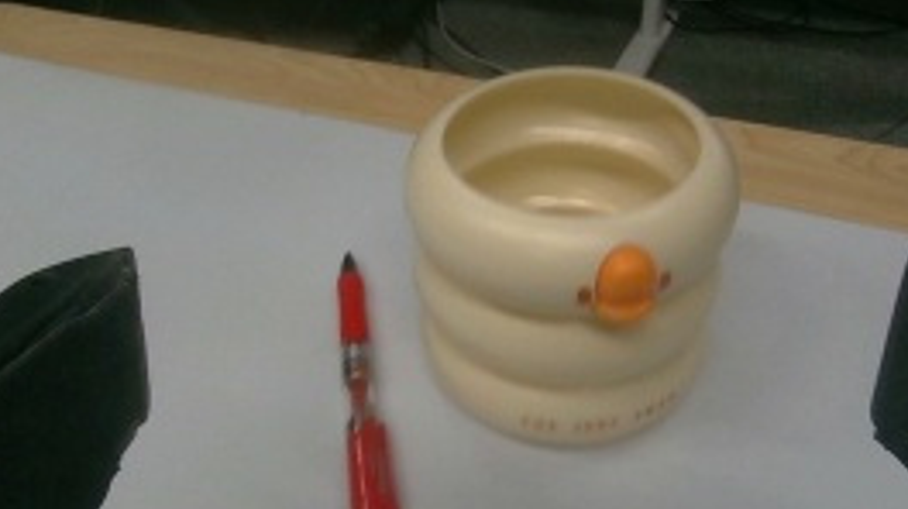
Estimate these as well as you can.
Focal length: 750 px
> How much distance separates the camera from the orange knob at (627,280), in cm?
approx. 19.7 centimeters
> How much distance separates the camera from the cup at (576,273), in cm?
approx. 20.2 centimeters
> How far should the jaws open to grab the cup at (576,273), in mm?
approx. 88 millimeters
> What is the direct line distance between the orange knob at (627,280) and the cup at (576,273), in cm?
approx. 1.4 centimeters
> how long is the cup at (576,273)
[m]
approx. 0.125 meters
